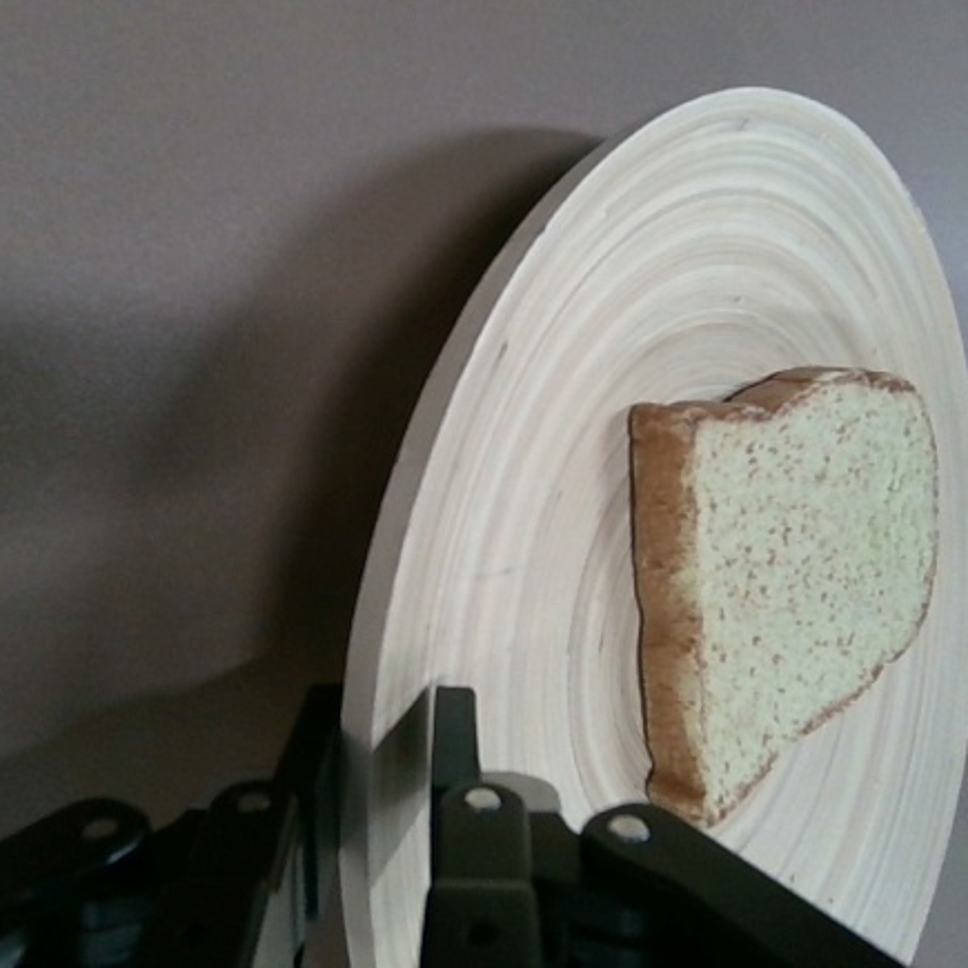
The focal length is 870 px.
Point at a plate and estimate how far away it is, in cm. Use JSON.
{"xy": [733, 243], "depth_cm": 22.4}
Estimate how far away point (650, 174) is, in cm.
18.8
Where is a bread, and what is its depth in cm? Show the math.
Pixel: (786, 495)
Edge pixels: (777, 374), (798, 738)
Size in pixels = √((798 − 777)² + (738 − 374)²) = 365 px
Real size ≈ 10.7 cm
Distance from the camera = focal length × real size ÷ size in pixels = 870 × 10.7 ÷ 365 = 25.5 cm
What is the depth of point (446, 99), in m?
0.202
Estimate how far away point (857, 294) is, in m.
0.271
